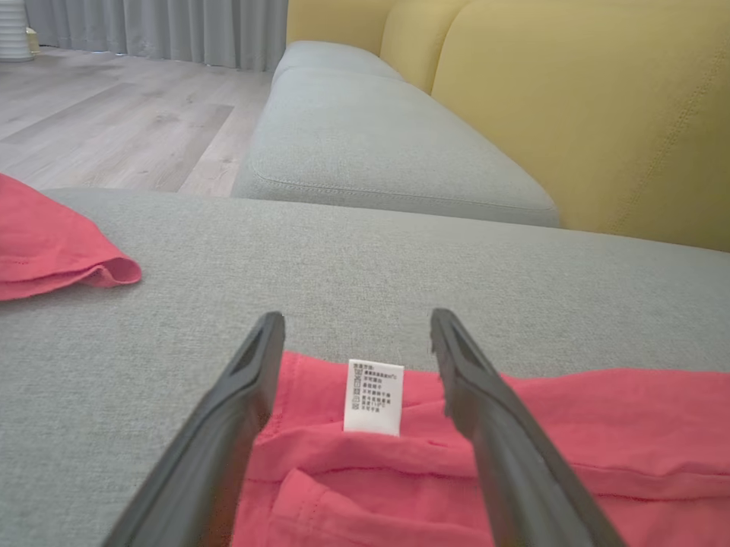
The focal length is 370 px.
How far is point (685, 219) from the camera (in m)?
0.585
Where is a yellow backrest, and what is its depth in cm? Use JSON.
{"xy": [657, 101], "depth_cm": 52.5}
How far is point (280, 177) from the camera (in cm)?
55.3
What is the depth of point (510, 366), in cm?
23.3
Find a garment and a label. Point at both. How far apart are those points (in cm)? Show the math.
Garment: pixel (671, 437), depth ~ 19.2 cm
Label: pixel (373, 390), depth ~ 16.8 cm
Gap across the image ~ 16.5 cm
Depth gap = 19.2 - 16.8 = 2.4 cm
Straight-line distance = sqrt(gap across the image**2 + depth gap**2) = sqrt(16.5**2 + 2.4**2) = 16.7 cm
